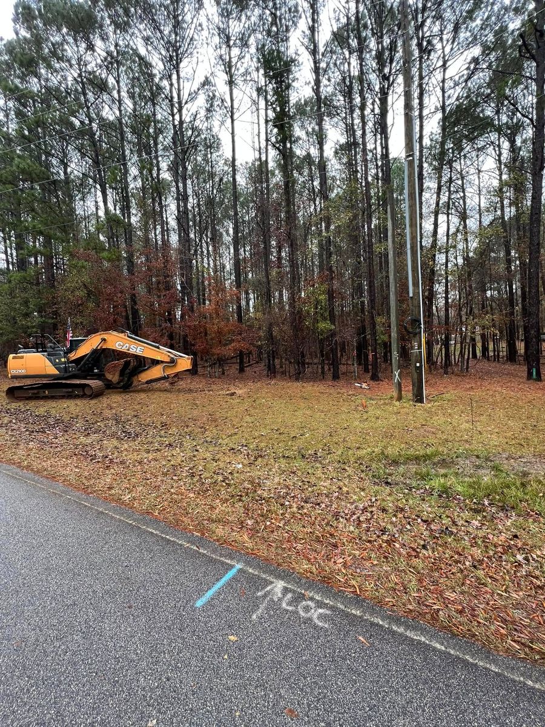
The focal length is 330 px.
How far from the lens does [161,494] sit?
3.77 meters

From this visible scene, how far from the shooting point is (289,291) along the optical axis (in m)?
14.2

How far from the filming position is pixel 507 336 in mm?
20562

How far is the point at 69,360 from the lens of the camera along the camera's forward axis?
35.0ft

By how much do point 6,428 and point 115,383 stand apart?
395 centimetres

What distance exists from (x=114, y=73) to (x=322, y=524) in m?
21.6

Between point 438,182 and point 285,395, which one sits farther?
point 438,182

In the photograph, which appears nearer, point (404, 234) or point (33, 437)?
point (33, 437)

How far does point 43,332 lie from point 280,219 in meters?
14.2

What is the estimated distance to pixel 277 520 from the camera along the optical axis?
3.17 metres

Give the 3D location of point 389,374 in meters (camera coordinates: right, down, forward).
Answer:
(5.30, 0.51, 15.10)

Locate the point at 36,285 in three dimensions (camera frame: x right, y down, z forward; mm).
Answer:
(-12504, -4147, 17578)

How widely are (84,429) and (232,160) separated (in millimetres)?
14735

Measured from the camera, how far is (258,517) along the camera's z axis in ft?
10.6

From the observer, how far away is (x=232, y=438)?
6016mm

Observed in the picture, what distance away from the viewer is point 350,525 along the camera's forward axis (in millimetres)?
3033

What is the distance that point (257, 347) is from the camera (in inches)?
648

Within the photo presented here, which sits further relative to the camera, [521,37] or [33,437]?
[521,37]

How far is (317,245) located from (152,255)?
7685mm

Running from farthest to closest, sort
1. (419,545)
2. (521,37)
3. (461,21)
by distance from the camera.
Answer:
(461,21) > (521,37) > (419,545)

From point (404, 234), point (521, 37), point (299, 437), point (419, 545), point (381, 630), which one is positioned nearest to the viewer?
point (381, 630)

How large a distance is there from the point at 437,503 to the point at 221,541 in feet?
7.23

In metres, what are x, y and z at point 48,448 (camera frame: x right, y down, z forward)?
(-3.80, 1.43, 5.64)
